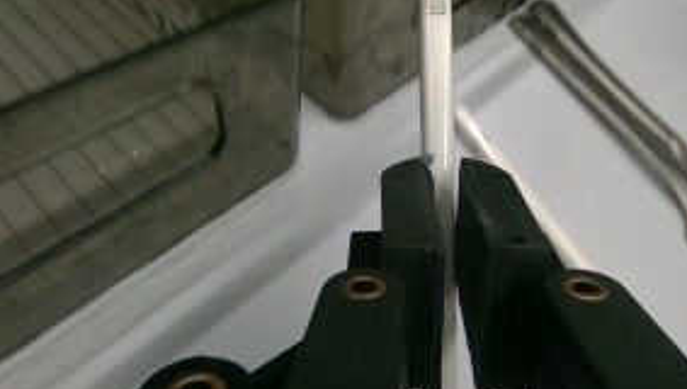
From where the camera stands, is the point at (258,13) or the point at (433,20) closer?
Looks like the point at (433,20).
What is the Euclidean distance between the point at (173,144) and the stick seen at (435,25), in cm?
Just about 10.6 cm.
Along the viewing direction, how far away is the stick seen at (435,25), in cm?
11.6 cm or so.
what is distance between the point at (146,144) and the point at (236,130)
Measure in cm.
roughly 4.0 cm
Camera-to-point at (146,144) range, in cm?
It's roughly 18.8 cm from the lens.
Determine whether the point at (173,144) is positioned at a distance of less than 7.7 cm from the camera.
No.
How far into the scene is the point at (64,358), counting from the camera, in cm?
That's 16.4 cm.
